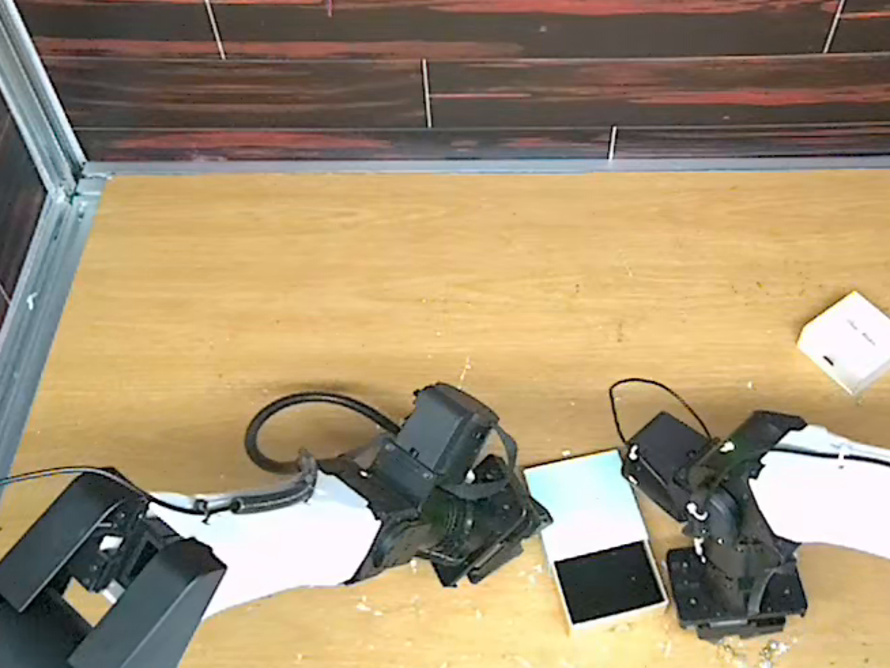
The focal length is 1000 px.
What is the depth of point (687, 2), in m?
1.054
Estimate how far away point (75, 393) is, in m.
1.027
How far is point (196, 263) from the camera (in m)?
1.137
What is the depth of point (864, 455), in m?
0.607
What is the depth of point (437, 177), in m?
1.220
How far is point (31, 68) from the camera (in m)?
1.128
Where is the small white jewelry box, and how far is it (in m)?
(859, 343), 1.026 m
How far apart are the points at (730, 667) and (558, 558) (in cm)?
17.1
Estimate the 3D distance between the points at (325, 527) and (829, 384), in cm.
61.2
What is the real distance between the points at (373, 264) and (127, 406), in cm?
30.4
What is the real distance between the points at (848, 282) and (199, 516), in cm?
81.0
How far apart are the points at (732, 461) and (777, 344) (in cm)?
43.1
